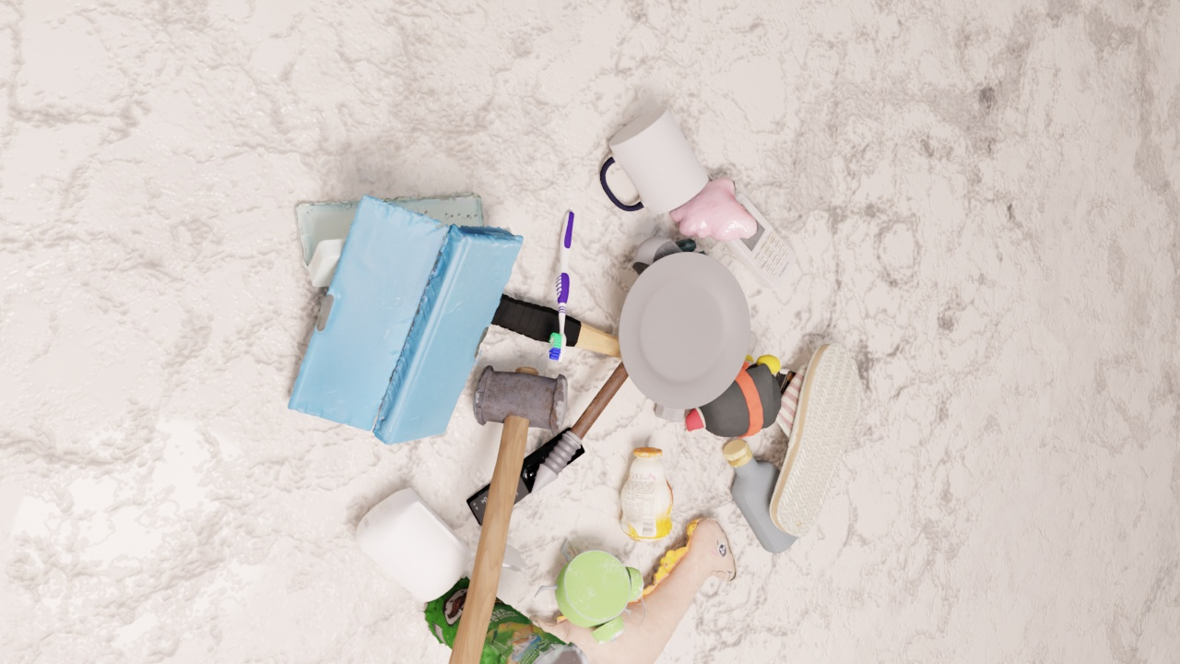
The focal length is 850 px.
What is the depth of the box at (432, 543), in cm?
86.9
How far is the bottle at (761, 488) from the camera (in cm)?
111.9
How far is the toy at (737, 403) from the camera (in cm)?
105.5
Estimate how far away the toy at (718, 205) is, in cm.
103.6
